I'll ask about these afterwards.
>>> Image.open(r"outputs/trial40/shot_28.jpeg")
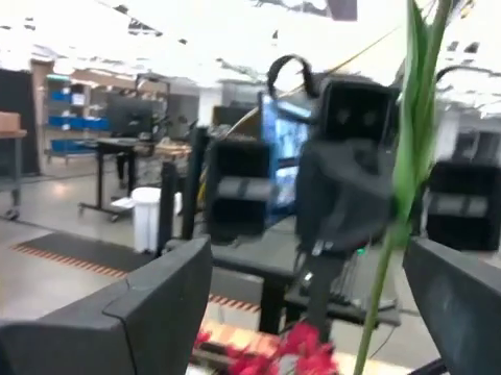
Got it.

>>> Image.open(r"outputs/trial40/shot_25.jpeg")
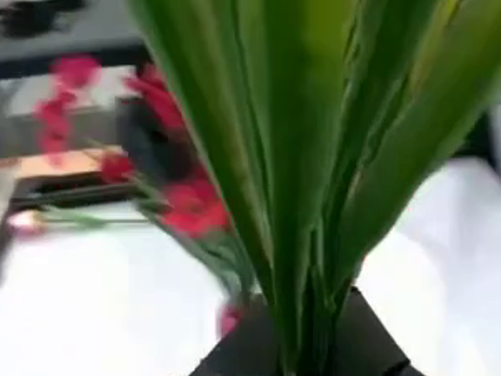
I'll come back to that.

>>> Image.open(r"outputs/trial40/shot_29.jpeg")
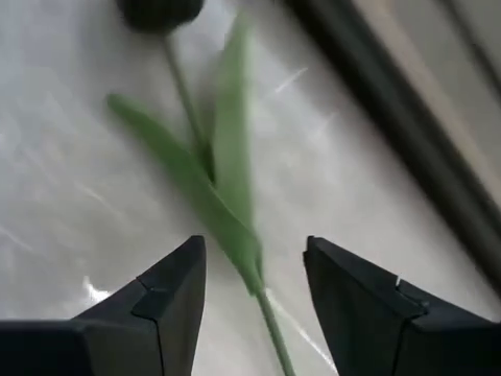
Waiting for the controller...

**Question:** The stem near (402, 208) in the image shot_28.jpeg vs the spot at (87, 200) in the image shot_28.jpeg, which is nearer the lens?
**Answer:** That's the stem near (402, 208) in the image shot_28.jpeg.

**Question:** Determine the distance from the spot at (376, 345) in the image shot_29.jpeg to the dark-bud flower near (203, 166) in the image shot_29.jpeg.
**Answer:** That's roughly 0.10 metres.

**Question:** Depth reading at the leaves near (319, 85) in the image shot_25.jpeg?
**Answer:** Close to 0.08 metres.

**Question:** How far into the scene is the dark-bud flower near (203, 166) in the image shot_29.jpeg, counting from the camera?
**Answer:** Approximately 0.14 metres.

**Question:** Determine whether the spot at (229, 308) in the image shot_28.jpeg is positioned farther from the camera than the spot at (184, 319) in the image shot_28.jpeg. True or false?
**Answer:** True

